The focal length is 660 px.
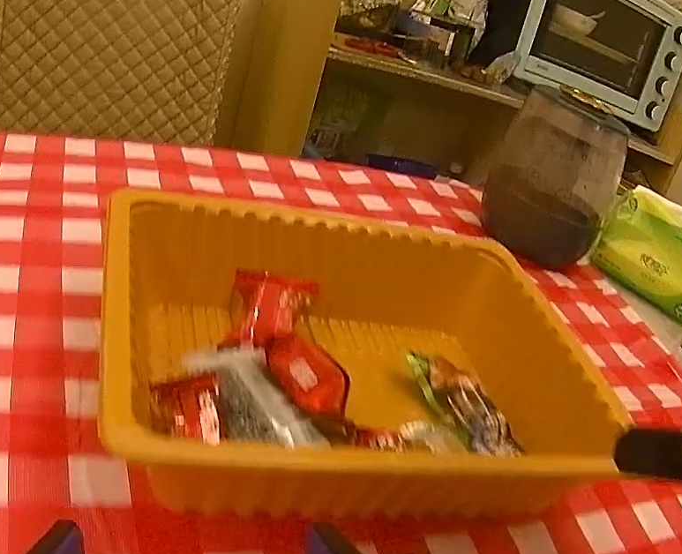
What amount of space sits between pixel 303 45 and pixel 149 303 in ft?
2.703

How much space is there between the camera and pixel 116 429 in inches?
8.39

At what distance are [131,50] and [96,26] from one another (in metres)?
0.076

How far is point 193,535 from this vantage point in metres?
0.261

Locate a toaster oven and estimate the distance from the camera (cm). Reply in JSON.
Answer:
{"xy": [603, 33], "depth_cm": 127.7}

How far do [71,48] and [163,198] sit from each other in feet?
2.645

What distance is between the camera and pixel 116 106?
1.098m

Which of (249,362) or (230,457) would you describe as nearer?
(230,457)

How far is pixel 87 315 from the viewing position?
360 mm

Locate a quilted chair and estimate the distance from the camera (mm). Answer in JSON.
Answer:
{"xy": [114, 27], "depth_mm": 1034}

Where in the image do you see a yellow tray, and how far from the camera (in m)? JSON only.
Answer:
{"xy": [355, 491], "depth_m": 0.275}

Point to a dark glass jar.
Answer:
[553,188]

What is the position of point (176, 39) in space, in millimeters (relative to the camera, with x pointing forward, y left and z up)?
(1088, 271, 427)

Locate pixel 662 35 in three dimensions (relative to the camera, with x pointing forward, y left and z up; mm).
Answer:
(1273, -734, 547)

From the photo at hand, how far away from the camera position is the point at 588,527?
0.345 m

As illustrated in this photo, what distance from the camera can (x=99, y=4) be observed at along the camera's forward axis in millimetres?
1005

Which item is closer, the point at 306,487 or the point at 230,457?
the point at 230,457

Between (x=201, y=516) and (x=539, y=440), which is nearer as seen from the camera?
(x=201, y=516)

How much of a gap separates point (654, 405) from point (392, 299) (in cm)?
23.7

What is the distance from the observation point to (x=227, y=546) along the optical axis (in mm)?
261

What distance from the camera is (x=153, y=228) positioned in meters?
0.376
